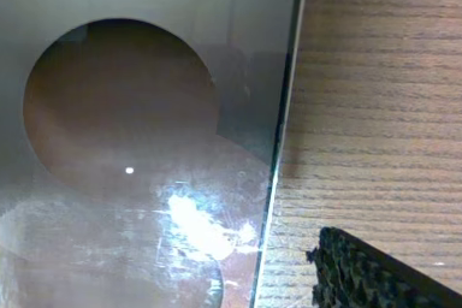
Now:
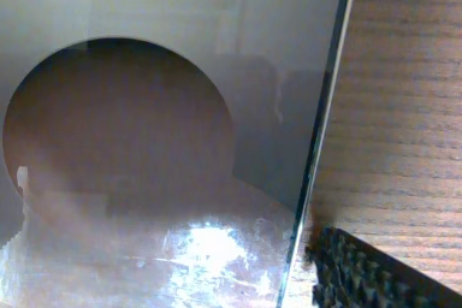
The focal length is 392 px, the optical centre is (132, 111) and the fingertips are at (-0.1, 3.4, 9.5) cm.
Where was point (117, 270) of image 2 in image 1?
[121, 222]
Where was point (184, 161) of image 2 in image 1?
[176, 126]
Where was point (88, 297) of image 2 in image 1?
[96, 249]
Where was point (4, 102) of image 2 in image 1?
[24, 75]
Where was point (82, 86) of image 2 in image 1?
[88, 62]
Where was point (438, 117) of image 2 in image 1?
[388, 84]
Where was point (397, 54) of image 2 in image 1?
[350, 31]
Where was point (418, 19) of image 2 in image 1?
[365, 1]
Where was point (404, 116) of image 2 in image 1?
[359, 83]
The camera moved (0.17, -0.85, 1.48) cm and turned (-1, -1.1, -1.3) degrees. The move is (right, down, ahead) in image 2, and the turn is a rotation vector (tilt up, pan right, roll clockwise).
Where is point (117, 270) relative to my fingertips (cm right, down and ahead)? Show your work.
Same point in image 1: (121, 222)
Lens distortion: small
With the camera's turn undone = (121, 222) rotated by (1, 1.1, 1.3) degrees = (126, 214)
Shift in y = 214 - 270 = -56 px
Pixels from centre = 214 - 111 = 103 px
Depth = (focal length * move down - pixels from centre * move ahead) / shift = (392 * (-0.85) - 103 * 1.48) / (-56) = (-333.2 - 152.44) / (-56) = -485.64 / (-56) = 8.7 cm
Right of the camera = (x - centre x) * depth / focal length = (117 - 132) * 8.7 / 392 = -0.3 cm
Down from the camera = (y - centre y) * depth / focal length = (270 - 111) * 8.7 / 392 = 3.5 cm
Offset = (right, down, depth) - fingertips = (-0.3, 3.5, 8.7) - (-0.1, 3.4, 9.5) = (-0.2, 0.1, -0.8) cm
Between the fingers? yes
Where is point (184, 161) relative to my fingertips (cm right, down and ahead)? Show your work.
Same point in image 1: (176, 126)
Lens distortion: small
With the camera's turn undone = (176, 126) rotated by (1, 1.1, 1.3) degrees = (183, 120)
Shift in y = 120 - 161 = -41 px
Pixels from centre = 120 - 111 = 9 px
Depth = (focal length * move down - pixels from centre * move ahead) / shift = (392 * (-0.85) - 9 * 1.48) / (-41) = (-333.2 - 13.32) / (-41) = -346.52 / (-41) = 8.5 cm
Right of the camera = (x - centre x) * depth / focal length = (184 - 132) * 8.5 / 392 = 1.1 cm
Down from the camera = (y - centre y) * depth / focal length = (161 - 111) * 8.5 / 392 = 1.1 cm
Offset = (right, down, depth) - fingertips = (1.1, 1.1, 8.5) - (-0.1, 3.4, 9.5) = (1.2, -2.3, -1.0) cm
Between the fingers? no
